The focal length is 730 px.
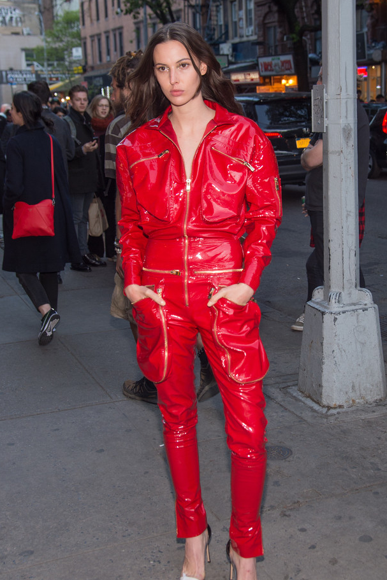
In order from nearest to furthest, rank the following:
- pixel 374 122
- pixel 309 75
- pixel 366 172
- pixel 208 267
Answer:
pixel 208 267, pixel 366 172, pixel 374 122, pixel 309 75

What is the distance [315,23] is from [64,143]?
31919 mm

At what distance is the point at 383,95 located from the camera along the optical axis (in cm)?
2410

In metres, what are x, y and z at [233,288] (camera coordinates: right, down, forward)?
(0.13, -0.01, 2.39)

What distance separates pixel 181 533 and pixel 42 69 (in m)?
81.9

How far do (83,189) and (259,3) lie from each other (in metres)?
36.8

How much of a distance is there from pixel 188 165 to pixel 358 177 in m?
2.70

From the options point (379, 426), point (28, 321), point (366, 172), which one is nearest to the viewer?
point (379, 426)

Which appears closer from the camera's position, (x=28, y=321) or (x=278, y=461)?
(x=278, y=461)

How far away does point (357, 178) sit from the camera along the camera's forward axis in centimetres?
460

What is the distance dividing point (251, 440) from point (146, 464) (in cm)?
130

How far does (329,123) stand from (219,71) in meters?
1.65

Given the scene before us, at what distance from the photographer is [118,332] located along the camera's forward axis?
6039 mm

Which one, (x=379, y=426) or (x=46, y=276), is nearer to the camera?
(x=379, y=426)

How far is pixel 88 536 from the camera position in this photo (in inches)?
119

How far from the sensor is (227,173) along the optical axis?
8.14 feet

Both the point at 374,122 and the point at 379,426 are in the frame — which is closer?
the point at 379,426

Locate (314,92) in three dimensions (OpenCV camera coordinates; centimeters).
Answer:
(71, -115, 426)

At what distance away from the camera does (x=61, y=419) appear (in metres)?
4.27

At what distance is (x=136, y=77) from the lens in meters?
2.82

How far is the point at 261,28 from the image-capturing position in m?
41.7

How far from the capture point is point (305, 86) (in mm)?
24740

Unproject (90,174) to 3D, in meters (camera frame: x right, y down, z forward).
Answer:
(-1.16, -1.31, 8.28)
